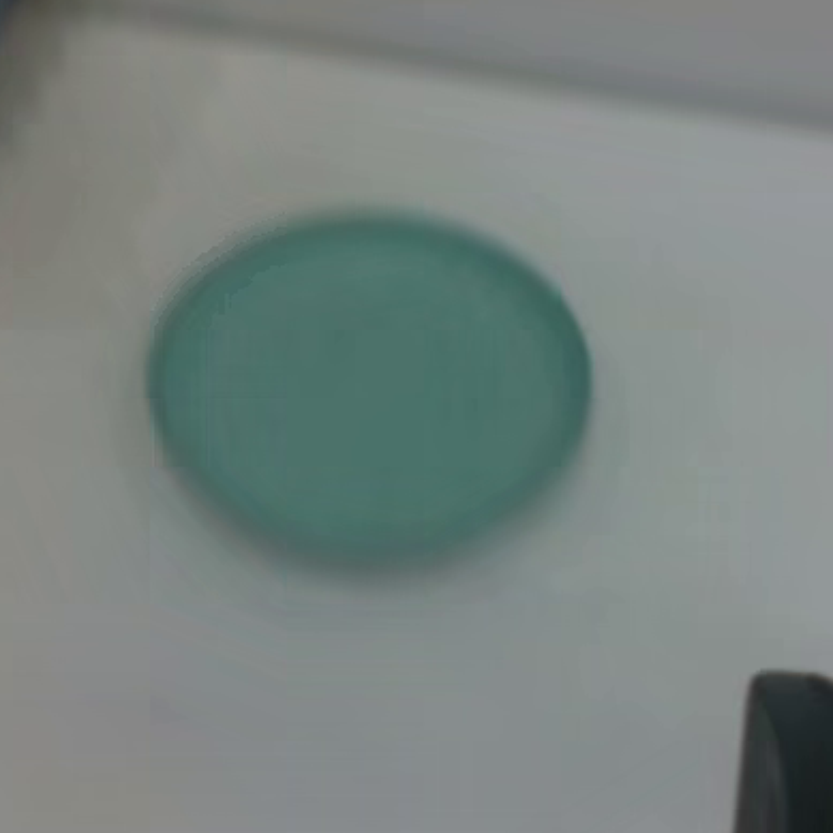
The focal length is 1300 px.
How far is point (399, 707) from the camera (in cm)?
51.4
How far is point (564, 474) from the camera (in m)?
0.588
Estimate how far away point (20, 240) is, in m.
0.672
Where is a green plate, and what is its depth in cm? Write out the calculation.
Location: (369, 380)
Edges: (148, 390), (589, 390)
Span in pixels = 589 - 148 = 441 px
Real span ≈ 20.3 cm
Depth = focal length * real span / span in pixels = 1300 * 20.3 / 441 = 59.8 cm
